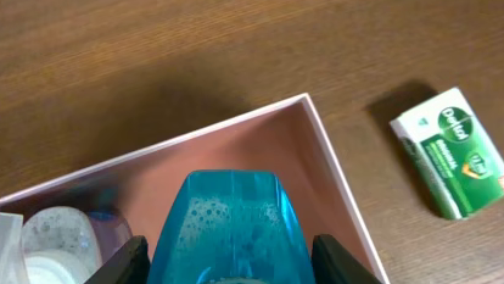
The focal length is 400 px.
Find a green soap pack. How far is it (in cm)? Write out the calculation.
Location: (444, 138)
Edge pixels: (424, 102), (484, 206)
Size in the image = √((484 − 424)² + (206 − 102)²) = 120 px
Physical size ≈ 8.6 cm
Depth = focal length × physical size / size in the image = 400 × 8.6 / 120 = 28.7 cm
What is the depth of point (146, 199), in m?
0.305
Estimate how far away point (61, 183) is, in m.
0.219
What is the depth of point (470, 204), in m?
0.285
